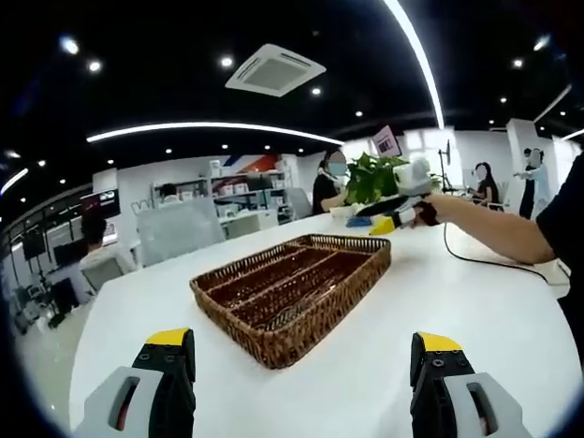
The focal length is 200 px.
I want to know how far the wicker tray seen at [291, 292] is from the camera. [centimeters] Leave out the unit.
28.3
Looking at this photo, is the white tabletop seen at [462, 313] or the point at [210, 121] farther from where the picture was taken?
point at [210, 121]
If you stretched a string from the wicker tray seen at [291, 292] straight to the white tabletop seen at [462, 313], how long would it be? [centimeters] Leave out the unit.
25.2
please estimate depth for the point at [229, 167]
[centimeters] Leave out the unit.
500.7
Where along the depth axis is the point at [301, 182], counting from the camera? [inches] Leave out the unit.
225.9
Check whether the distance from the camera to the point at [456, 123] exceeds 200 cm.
Yes.
